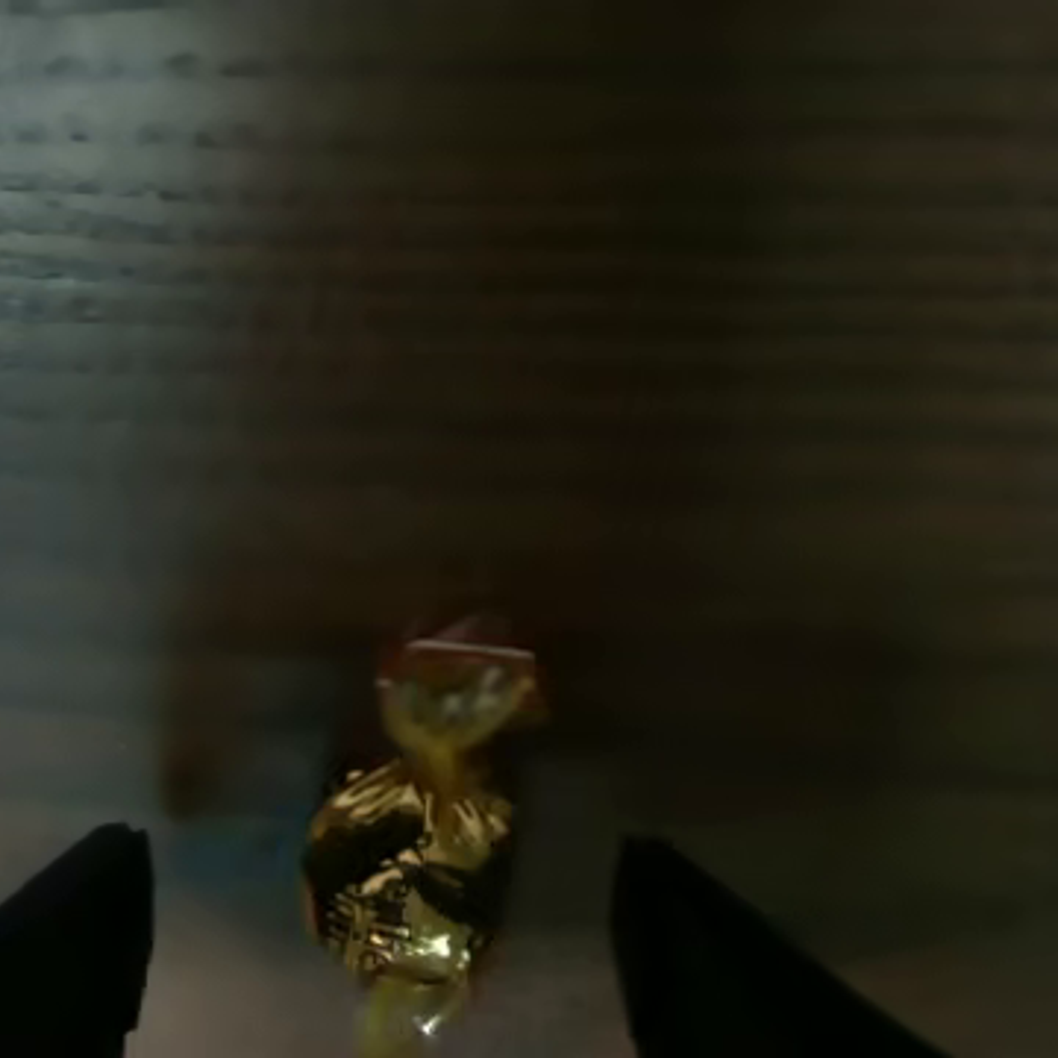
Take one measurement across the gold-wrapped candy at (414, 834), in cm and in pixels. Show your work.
Real span ≈ 1.8 cm
Edges: (315, 816), (508, 852)
Span in the image = √((508 - 315)² + (852 - 816)²) = 196 px
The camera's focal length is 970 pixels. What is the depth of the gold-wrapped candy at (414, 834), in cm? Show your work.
Depth = focal length × real span / span in the image = 970 × 1.8 / 196 = 8.9 cm
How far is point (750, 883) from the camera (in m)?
0.106
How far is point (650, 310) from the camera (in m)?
0.083
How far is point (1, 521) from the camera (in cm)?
9.1
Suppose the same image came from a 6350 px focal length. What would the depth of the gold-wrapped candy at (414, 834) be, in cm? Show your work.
Depth = focal length × real span / span in the image = 6350 × 1.8 / 196 = 58.3 cm
